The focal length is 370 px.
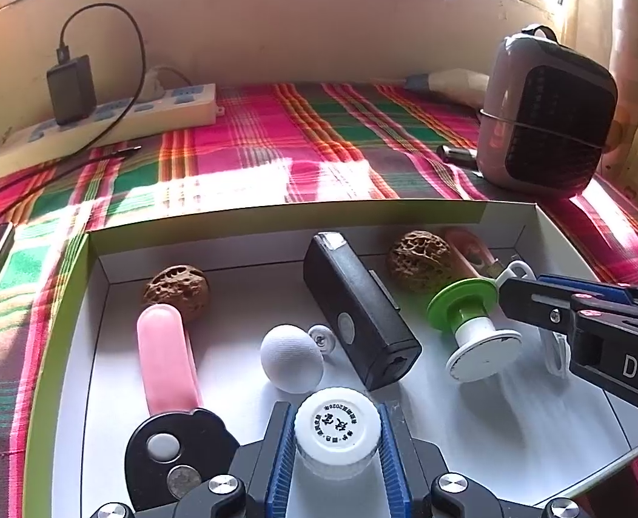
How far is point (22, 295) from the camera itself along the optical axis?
0.542 ft

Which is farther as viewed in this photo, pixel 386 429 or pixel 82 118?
pixel 82 118

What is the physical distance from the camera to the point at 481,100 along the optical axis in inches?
16.33

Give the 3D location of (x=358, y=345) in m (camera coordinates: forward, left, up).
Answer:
(0.135, -0.014, -0.032)

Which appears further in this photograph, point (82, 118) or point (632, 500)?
point (82, 118)

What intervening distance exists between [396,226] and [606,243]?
20.9cm

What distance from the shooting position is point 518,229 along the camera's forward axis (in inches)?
7.99

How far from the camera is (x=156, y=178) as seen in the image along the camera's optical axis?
254 millimetres

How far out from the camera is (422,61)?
0.478m

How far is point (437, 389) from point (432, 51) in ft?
1.643

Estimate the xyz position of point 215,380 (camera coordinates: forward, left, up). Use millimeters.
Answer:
(137, 41, -46)

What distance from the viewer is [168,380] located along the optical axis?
0.111 m

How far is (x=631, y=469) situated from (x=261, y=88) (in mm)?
501

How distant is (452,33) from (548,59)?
1.039ft

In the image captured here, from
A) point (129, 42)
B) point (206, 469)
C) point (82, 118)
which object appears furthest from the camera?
point (129, 42)

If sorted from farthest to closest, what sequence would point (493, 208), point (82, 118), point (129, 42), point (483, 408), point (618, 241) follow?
1. point (129, 42)
2. point (82, 118)
3. point (618, 241)
4. point (493, 208)
5. point (483, 408)

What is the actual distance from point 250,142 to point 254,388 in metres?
0.227

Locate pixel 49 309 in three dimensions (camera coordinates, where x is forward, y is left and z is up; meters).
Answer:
(0.159, 0.143, -0.021)

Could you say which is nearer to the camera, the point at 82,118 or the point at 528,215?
the point at 528,215

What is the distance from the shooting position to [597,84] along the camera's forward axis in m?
0.206

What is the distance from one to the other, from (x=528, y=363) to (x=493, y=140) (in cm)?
17.8

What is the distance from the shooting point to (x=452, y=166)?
0.293 m

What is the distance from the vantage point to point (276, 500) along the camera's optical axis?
0.073 m
